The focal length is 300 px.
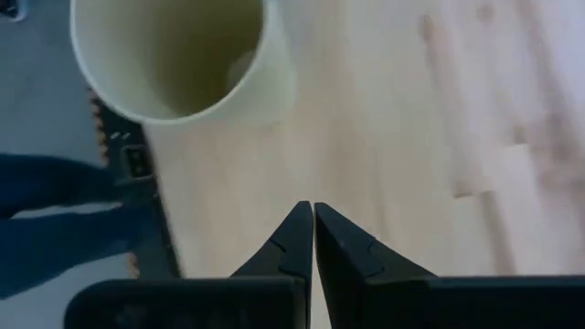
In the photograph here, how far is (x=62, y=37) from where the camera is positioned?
4.431ft

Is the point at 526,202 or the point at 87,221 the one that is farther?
the point at 87,221

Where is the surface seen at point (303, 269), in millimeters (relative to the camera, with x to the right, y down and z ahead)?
(3, 22, 62)

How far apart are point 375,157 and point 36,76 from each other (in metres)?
1.75

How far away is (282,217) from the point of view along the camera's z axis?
0.23 metres

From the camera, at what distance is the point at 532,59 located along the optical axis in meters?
0.33

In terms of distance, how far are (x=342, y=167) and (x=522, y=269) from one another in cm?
28.2

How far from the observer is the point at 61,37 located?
1.35m

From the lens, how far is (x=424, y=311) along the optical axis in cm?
3.6

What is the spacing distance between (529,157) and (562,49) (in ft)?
0.40

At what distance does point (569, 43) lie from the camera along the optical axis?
322 mm

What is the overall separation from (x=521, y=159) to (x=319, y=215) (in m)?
0.35

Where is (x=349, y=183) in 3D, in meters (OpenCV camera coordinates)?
(0.044, 0.015, 0.223)

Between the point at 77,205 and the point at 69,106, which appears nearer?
the point at 77,205

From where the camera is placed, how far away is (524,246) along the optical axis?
337mm

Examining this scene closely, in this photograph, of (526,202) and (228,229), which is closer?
(228,229)

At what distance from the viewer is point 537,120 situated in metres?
0.33
